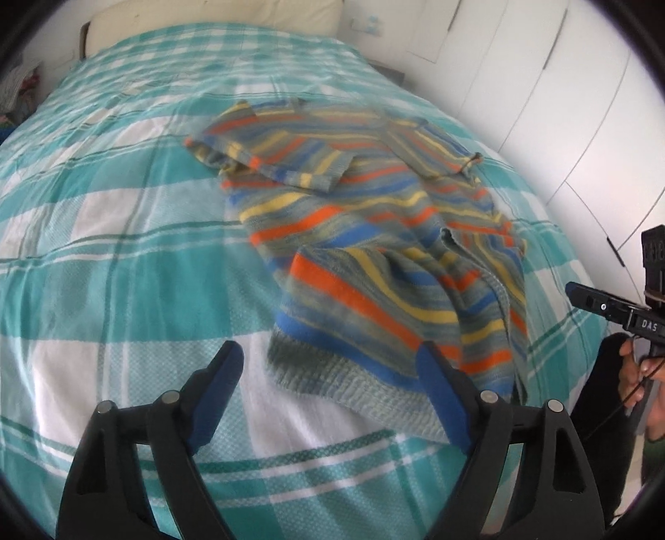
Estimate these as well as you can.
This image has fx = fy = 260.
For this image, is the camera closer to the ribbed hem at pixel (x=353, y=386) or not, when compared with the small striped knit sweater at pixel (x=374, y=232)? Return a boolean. True
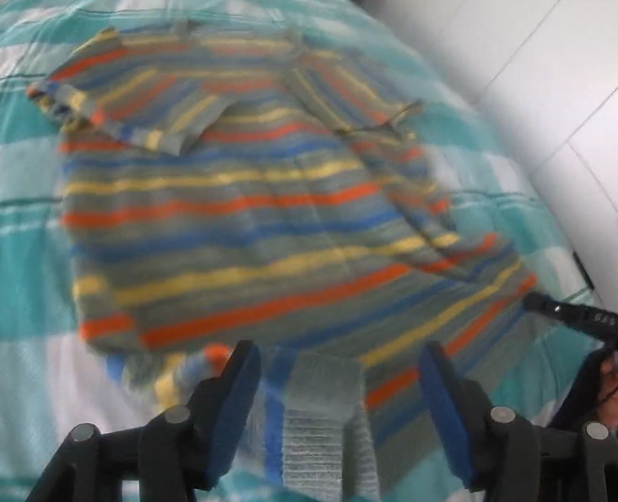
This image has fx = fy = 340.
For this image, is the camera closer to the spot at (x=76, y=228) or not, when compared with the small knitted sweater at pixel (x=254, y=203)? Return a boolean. True
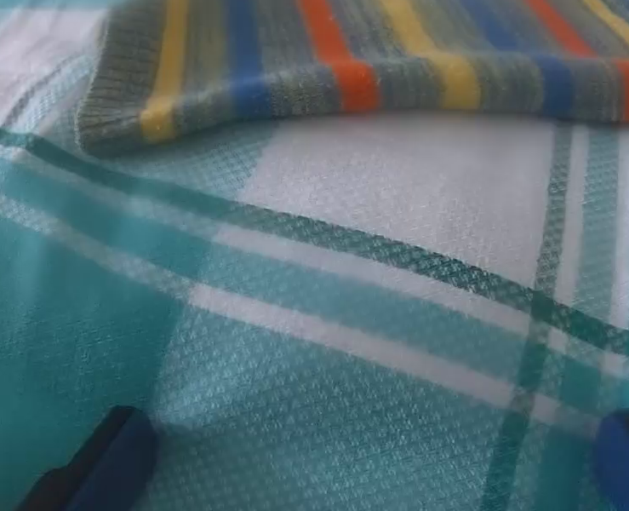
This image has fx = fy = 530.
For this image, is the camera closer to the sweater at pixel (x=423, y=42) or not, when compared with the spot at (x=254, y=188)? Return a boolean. False
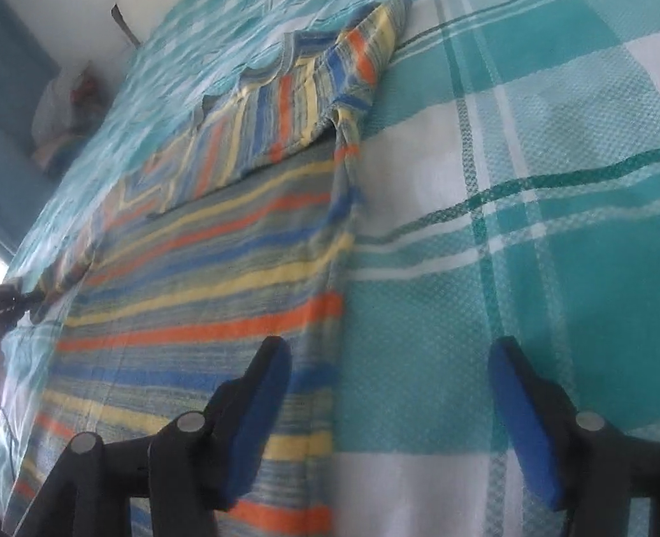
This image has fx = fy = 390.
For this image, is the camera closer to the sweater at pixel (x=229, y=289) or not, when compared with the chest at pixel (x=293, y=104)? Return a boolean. True
